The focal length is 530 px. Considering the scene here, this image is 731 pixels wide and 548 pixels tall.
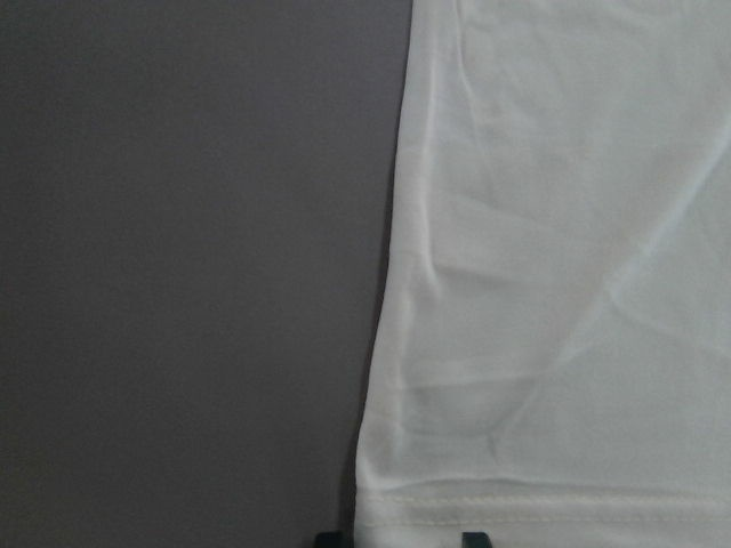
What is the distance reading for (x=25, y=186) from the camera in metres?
0.145

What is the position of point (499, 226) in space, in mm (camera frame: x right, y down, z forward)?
(43, -16, 169)

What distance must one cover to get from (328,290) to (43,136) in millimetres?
90

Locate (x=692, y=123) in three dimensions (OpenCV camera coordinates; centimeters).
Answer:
(11.3, -5.3, 18.3)

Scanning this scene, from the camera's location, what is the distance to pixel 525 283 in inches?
6.69

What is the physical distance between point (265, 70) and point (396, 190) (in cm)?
5.3

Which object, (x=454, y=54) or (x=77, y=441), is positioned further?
(x=454, y=54)

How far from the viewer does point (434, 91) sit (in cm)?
16.8

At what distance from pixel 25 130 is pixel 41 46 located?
24 mm

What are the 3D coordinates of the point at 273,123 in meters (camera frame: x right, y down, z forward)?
(-0.028, -0.046, 0.158)

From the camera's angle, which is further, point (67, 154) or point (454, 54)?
point (454, 54)

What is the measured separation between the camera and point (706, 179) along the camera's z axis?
183mm

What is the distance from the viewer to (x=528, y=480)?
0.167 m

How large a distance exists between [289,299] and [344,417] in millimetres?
39

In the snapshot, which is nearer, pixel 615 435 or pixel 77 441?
pixel 77 441

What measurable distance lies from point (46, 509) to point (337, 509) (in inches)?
3.11

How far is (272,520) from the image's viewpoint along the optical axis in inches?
6.01

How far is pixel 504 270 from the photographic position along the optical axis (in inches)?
6.64

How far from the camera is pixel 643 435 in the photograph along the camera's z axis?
17.5cm

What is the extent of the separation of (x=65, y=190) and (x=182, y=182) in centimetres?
3.1

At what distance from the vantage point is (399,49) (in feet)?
0.548
